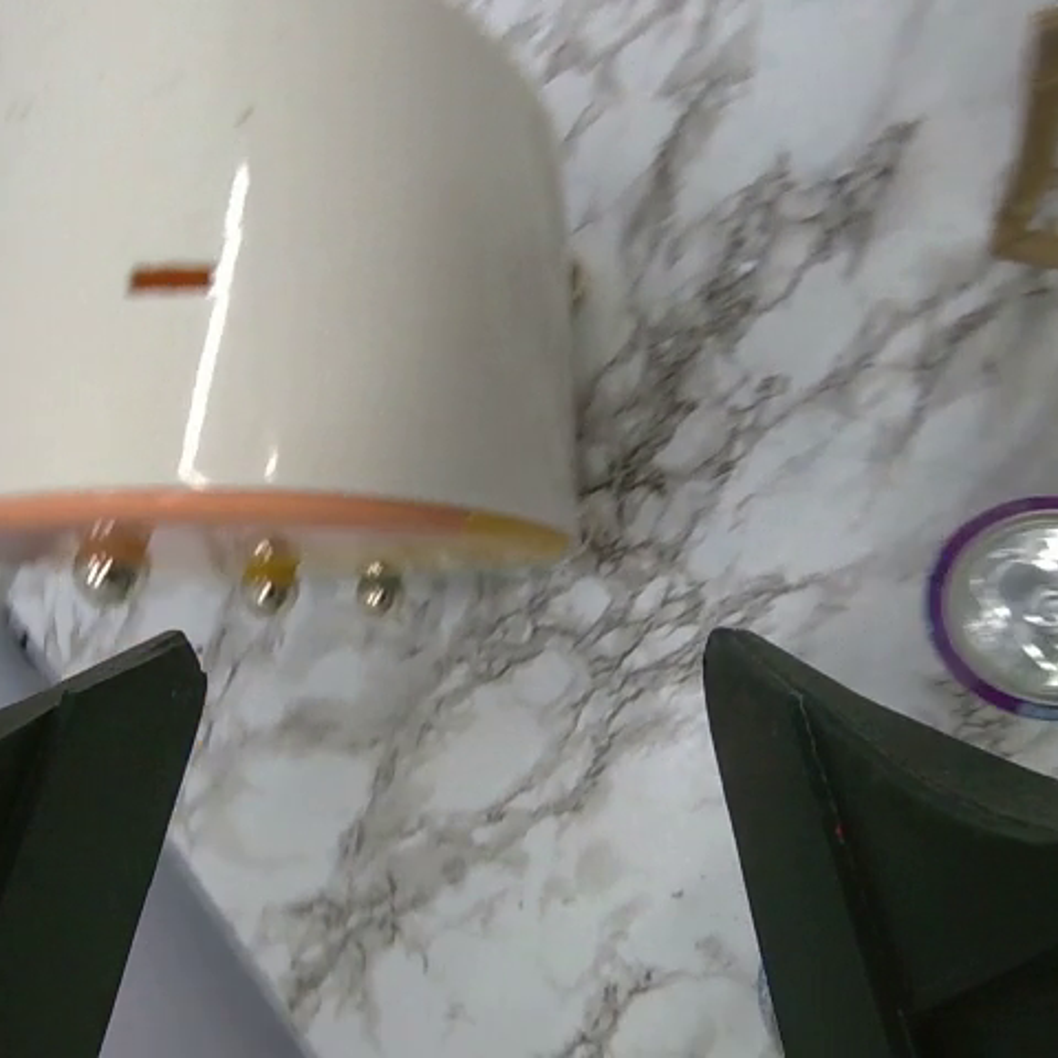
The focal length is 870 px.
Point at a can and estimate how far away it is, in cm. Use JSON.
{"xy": [1054, 600], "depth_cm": 23.6}
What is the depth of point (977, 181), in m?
0.35
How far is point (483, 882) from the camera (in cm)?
43.4
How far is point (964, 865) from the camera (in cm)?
6.9
